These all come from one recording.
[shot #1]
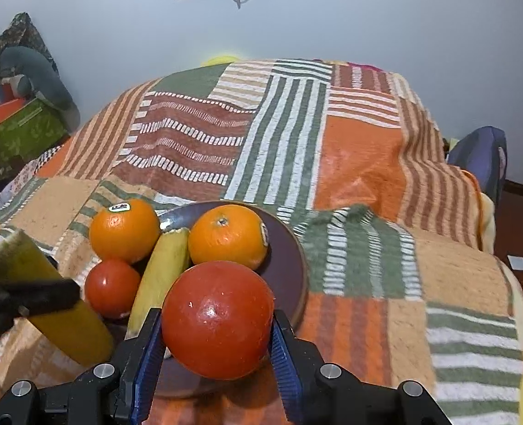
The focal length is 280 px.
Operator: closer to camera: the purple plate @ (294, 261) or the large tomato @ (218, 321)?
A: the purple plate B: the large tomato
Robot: B: the large tomato
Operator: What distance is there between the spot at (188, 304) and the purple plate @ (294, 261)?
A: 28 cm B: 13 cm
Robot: B: 13 cm
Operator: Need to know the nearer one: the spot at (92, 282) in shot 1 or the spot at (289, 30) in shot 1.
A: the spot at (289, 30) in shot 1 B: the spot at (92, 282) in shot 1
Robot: B: the spot at (92, 282) in shot 1
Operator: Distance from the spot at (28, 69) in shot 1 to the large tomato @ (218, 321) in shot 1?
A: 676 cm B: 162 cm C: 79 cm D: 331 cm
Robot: B: 162 cm
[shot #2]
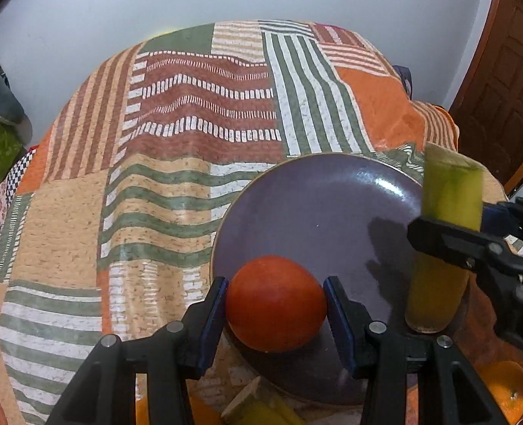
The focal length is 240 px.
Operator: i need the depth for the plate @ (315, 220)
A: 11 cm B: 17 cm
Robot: B: 17 cm
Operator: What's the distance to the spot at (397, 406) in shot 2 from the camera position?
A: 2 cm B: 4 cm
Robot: B: 4 cm
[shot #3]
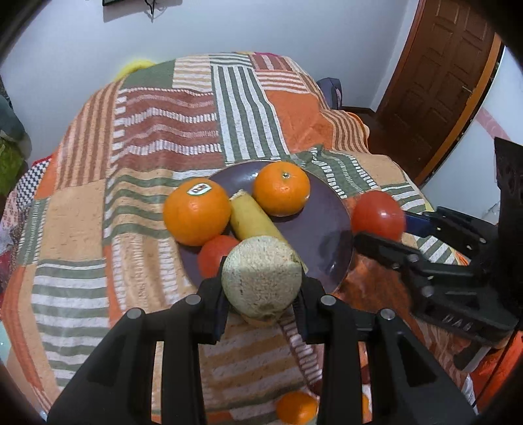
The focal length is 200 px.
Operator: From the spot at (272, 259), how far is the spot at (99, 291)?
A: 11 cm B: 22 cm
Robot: B: 22 cm
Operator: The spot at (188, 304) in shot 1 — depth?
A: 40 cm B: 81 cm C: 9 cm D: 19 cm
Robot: C: 9 cm
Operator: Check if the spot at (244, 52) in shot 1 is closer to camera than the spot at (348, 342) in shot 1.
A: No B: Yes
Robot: A: No
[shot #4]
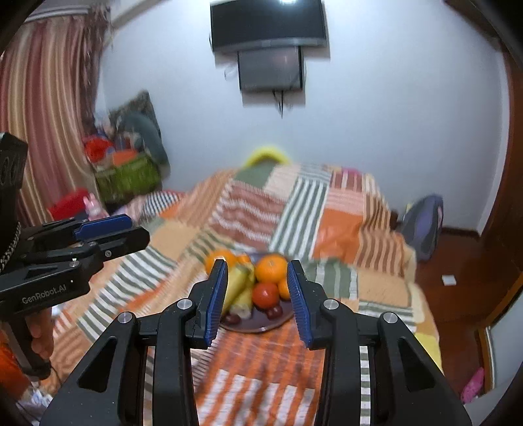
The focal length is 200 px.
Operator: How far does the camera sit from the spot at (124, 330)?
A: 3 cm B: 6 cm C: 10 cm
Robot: B: 6 cm
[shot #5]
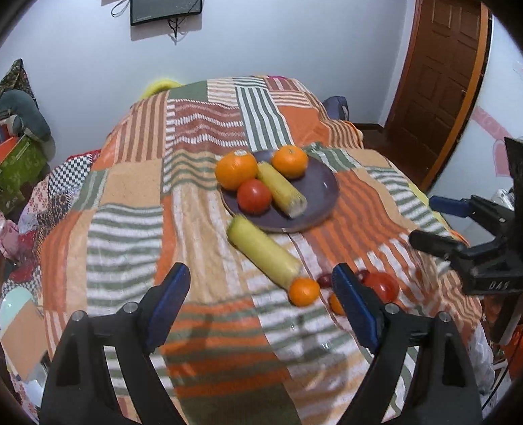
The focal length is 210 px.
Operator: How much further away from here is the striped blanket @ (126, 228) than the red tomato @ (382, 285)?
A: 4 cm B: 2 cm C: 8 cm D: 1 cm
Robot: C: 8 cm
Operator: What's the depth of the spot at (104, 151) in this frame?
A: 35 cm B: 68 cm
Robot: A: 35 cm
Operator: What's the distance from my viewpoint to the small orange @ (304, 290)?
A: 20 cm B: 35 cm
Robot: A: 20 cm
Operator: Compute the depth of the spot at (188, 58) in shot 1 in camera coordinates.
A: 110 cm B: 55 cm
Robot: A: 110 cm
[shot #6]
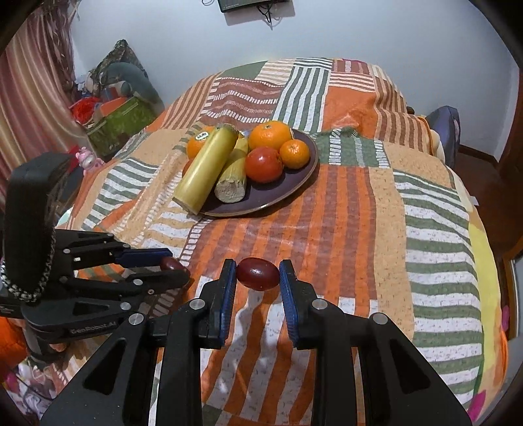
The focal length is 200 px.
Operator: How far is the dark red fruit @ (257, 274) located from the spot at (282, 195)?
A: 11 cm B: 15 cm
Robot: A: 11 cm
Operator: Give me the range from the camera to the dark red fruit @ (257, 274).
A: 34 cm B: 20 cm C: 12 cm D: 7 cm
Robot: C: 12 cm
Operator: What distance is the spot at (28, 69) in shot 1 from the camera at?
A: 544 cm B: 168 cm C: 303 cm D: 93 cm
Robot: D: 93 cm
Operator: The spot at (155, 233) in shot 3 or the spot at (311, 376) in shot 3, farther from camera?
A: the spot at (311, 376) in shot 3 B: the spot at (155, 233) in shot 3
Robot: B: the spot at (155, 233) in shot 3
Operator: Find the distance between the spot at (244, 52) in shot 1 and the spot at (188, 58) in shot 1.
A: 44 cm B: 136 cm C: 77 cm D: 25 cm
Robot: D: 25 cm
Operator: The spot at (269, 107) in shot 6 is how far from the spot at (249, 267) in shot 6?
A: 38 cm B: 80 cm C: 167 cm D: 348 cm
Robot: A: 38 cm
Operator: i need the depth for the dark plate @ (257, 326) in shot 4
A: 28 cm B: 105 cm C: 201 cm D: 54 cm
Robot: A: 28 cm
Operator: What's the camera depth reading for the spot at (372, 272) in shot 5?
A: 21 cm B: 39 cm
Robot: A: 21 cm
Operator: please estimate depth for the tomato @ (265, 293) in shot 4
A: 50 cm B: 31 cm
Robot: B: 31 cm
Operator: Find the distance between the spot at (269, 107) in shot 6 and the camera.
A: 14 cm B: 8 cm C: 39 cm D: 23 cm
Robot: C: 39 cm
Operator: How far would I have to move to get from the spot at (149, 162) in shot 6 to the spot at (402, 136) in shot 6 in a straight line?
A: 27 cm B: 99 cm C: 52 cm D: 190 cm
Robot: C: 52 cm
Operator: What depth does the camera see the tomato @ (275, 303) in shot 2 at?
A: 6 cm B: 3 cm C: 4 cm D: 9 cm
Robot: D: 9 cm
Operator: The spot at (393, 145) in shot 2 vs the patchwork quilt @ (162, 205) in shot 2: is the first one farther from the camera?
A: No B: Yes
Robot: B: Yes
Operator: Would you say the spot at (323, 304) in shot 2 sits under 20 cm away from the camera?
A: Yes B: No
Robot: A: Yes
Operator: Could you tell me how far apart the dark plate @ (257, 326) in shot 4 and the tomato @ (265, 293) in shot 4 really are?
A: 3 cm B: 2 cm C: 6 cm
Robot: C: 6 cm
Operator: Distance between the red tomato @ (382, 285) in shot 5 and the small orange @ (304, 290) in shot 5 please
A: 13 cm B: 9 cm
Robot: B: 9 cm
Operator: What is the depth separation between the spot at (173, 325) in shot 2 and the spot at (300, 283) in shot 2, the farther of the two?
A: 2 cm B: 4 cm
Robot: A: 2 cm
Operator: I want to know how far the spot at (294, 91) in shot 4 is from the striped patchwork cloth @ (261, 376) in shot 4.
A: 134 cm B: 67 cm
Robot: A: 134 cm
